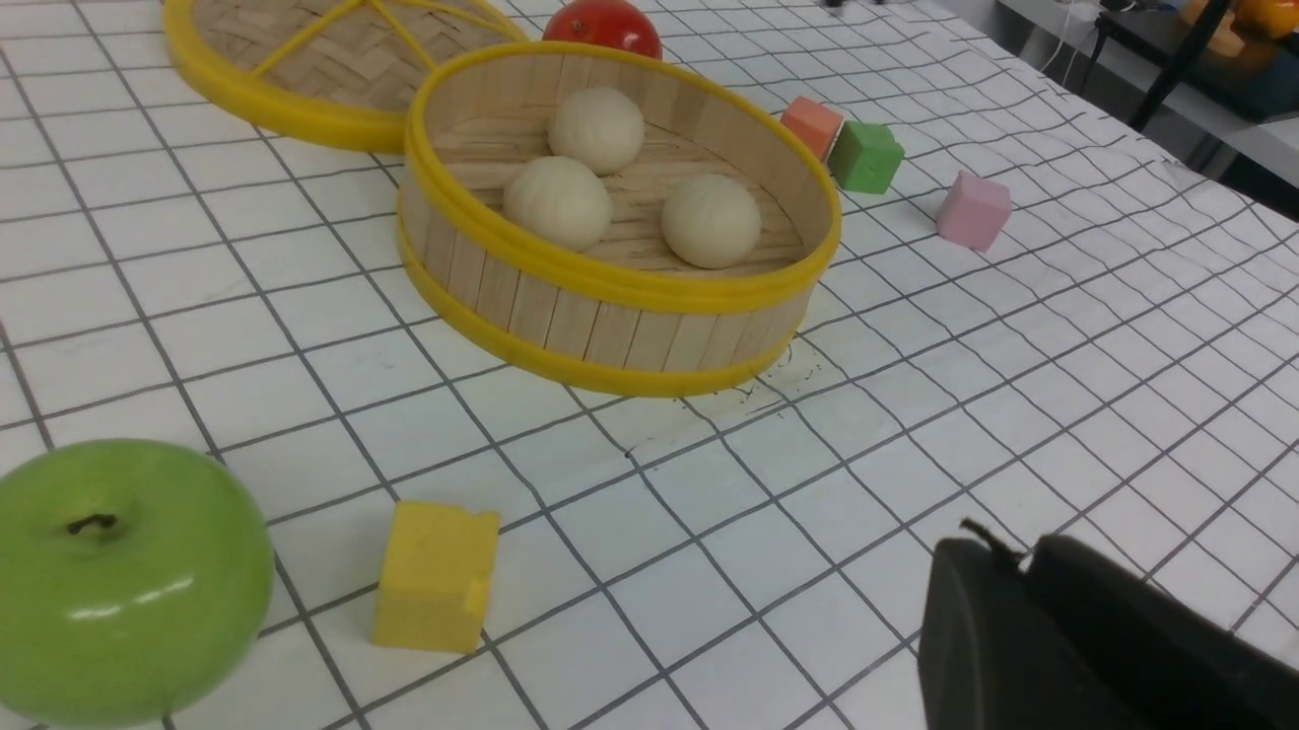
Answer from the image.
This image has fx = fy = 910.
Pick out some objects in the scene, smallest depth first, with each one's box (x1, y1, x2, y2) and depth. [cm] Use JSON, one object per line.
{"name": "green apple", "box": [0, 439, 273, 727], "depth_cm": 23.3}
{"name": "yellow block", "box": [372, 501, 499, 654], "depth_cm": 29.2}
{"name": "round bamboo steamer basket", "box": [398, 42, 840, 396], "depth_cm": 39.0}
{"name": "white egg", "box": [503, 156, 613, 251], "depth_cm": 42.6}
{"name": "white egg", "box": [662, 173, 762, 270], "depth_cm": 45.6}
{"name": "white egg", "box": [548, 87, 645, 175], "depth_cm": 48.8}
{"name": "round bamboo steamer basket", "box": [163, 0, 526, 154], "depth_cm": 51.6}
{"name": "pink block", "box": [937, 170, 1013, 252], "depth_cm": 60.5}
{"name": "green block", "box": [827, 121, 904, 195], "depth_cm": 61.4}
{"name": "red block", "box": [780, 96, 843, 159], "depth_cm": 61.7}

